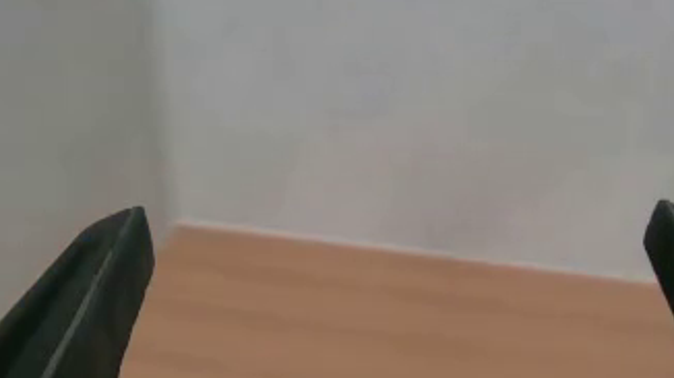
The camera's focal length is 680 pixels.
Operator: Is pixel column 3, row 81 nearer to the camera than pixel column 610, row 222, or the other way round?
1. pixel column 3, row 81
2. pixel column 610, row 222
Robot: 1. pixel column 3, row 81
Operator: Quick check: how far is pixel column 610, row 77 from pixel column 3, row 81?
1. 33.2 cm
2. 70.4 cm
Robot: 2. 70.4 cm
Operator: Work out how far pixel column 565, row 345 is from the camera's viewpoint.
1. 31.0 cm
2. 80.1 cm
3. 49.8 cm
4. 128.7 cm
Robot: 2. 80.1 cm
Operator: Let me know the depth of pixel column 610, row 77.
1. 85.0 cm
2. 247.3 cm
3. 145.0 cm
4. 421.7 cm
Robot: 1. 85.0 cm
